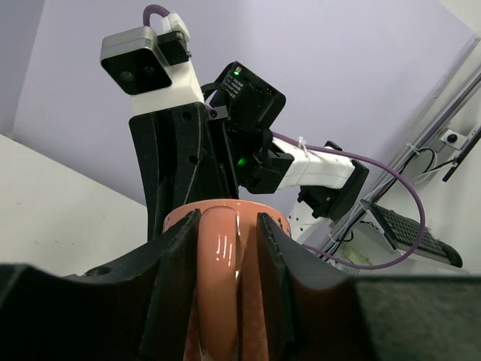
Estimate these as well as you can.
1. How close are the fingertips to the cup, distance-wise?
approximately 54mm
